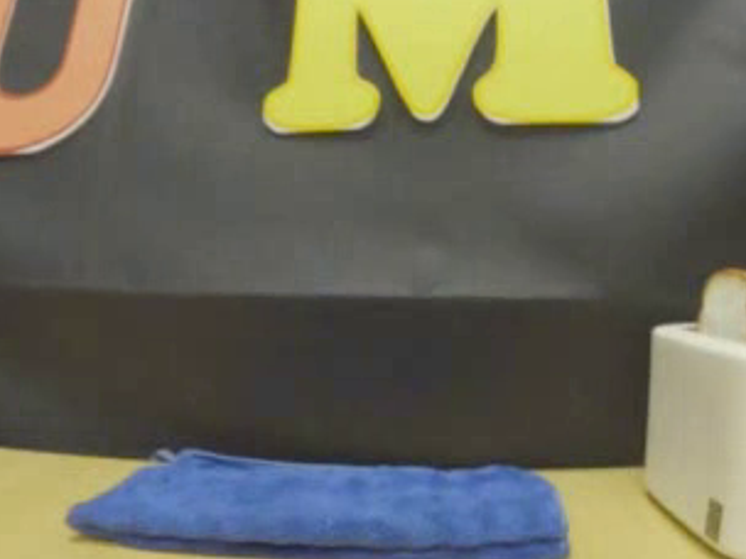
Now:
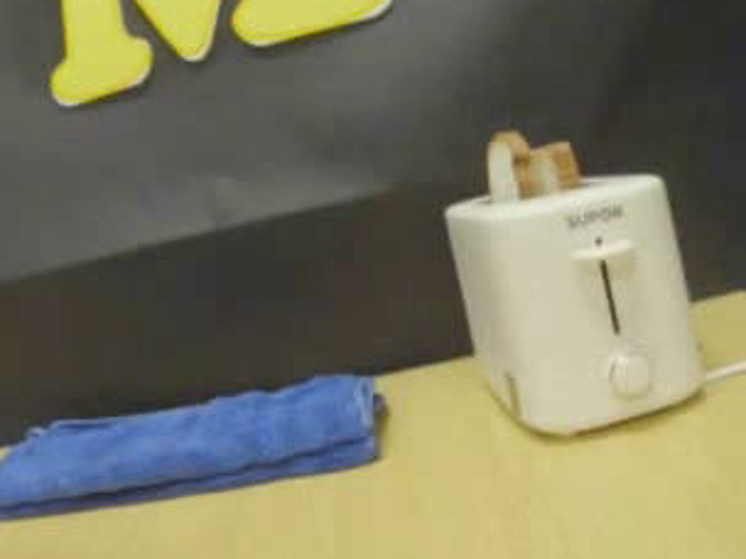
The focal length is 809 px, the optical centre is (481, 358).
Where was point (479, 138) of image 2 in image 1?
[701, 266]
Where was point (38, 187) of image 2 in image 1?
[224, 206]
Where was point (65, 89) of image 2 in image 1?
[277, 114]
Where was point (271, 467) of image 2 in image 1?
[459, 551]
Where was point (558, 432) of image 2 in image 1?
out of view
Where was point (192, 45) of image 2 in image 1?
[426, 104]
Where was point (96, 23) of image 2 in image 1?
[327, 55]
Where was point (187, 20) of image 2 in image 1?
[426, 78]
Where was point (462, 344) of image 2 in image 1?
[632, 455]
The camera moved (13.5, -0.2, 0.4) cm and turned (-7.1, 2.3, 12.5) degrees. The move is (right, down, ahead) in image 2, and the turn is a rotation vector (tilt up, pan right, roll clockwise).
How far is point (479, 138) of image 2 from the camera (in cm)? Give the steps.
Same point in image 1: (701, 266)
Lens distortion: too large to triangulate
Depth ≈ 73.6 cm
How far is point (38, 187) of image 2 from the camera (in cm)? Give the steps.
Same point in image 1: (224, 206)
Lens distortion: too large to triangulate
Depth ≈ 75.9 cm
